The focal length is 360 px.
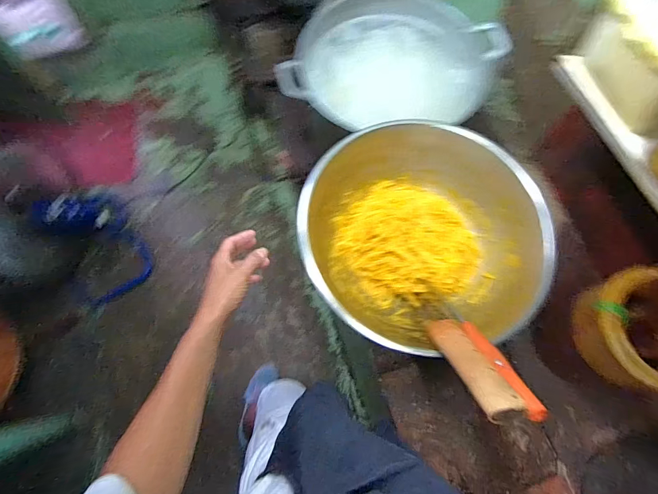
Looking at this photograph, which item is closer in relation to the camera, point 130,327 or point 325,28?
point 325,28

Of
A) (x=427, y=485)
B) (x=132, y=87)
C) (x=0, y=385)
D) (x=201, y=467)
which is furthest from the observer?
(x=132, y=87)

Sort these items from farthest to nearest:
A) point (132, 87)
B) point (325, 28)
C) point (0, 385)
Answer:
point (132, 87)
point (0, 385)
point (325, 28)

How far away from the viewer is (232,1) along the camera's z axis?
1.44 metres

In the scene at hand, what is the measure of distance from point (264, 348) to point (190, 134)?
100.6 cm

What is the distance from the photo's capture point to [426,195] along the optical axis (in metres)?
0.83

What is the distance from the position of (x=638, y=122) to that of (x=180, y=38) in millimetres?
1684

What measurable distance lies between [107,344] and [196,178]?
0.75 meters

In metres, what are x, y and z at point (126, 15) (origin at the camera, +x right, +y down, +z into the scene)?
(-0.842, -0.959, 1.513)

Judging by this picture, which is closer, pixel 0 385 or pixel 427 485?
pixel 427 485

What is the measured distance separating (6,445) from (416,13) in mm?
1687

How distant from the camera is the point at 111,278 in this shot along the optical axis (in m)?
1.42

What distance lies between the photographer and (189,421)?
42.3 centimetres

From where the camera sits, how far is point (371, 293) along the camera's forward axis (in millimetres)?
775

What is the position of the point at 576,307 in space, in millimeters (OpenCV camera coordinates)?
(453, 111, 668)

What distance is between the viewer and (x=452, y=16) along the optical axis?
36.47 inches

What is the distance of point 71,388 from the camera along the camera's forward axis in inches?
50.94

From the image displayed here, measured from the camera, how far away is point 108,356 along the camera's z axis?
1.40m

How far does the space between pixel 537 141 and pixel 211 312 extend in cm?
94.7

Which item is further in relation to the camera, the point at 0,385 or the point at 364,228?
the point at 0,385

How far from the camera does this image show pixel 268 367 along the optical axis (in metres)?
1.32

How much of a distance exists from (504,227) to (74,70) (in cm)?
173.1

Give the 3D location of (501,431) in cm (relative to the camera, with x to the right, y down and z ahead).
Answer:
(34.3, 36.6, 72.6)
